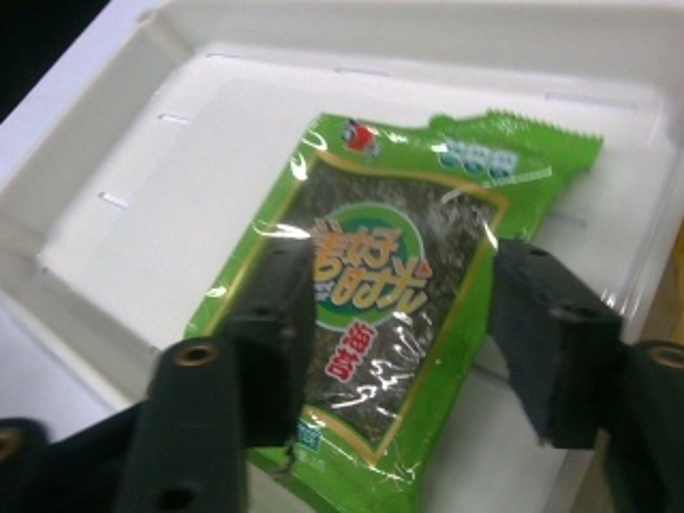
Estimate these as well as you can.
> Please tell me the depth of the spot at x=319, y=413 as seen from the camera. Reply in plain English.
The camera is 0.148 m from the spot at x=319, y=413.
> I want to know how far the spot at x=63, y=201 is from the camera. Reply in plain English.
About 0.293 m from the camera.
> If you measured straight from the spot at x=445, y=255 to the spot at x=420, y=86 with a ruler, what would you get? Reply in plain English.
0.110 m or so.
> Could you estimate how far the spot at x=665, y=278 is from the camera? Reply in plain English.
Roughly 0.117 m from the viewpoint.
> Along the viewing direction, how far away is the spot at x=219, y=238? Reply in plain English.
Maybe 0.235 m.
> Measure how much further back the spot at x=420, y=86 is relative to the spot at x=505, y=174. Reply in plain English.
0.069 m, approximately.
